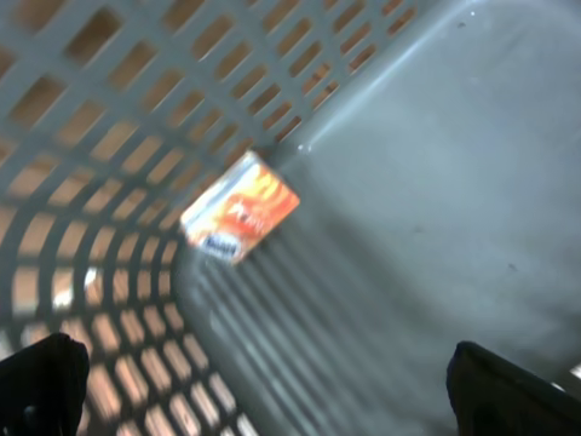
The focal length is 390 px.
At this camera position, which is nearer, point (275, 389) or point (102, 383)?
point (102, 383)

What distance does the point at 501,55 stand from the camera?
288 mm

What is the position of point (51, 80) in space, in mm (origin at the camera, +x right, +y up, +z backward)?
(-100, 57, -157)

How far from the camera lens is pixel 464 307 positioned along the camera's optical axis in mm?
271

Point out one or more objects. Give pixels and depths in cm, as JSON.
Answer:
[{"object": "small orange packet", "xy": [242, 207], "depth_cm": 27.6}]

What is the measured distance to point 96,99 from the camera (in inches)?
6.95

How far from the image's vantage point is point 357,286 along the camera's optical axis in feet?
0.952

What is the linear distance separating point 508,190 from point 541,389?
0.231 metres

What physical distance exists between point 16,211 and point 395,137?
24.9 centimetres

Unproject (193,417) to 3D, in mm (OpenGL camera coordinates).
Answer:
(-62, -126, -243)

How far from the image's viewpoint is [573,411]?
6.5cm

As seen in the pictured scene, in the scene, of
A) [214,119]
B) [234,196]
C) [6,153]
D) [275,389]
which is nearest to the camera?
[6,153]

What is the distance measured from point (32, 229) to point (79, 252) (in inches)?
1.39

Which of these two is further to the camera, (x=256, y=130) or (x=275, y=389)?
(x=275, y=389)

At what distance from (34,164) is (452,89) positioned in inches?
10.78

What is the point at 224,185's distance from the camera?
0.901ft

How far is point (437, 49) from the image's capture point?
0.301 meters

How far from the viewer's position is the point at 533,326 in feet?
0.844
